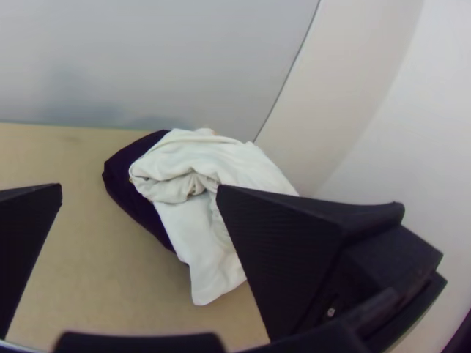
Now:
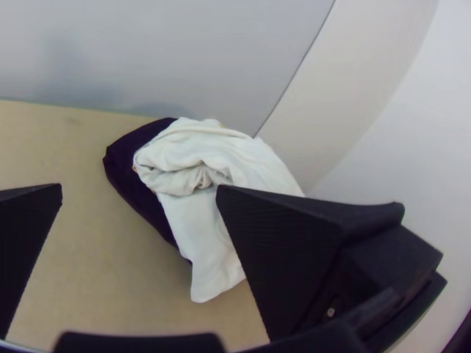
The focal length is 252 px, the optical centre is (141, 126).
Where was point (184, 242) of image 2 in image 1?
[180, 246]
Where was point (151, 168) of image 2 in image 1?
[146, 178]
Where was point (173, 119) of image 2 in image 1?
[166, 131]
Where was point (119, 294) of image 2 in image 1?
[122, 299]
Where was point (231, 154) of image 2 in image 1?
[221, 160]
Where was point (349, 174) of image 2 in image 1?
[351, 172]
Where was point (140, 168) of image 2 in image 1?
[135, 179]
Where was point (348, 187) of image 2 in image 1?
[351, 186]
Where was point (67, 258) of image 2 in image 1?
[70, 267]
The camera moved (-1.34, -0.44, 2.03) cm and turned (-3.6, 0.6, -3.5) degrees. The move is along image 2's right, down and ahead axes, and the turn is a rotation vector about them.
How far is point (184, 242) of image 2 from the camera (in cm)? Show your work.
Same point in image 1: (180, 246)
Lens distortion: too large to triangulate
Estimated depth ≈ 26.7 cm
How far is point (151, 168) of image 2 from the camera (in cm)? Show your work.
Same point in image 1: (146, 178)
Lens distortion: small
With the camera's turn undone = (146, 178) rotated by (3.6, -0.6, 3.5) degrees = (141, 162)
Shift in x = 141 - 151 = -10 px
Pixels from centre = 141 - 141 = 0 px
Depth = (focal length × move right - pixels from centre × move ahead) / shift = (252 × (-1.34) - 0 × 2.03) / (-10) = (-337.68 - 0) / (-10) = -337.68 / (-10) = 33.8 cm
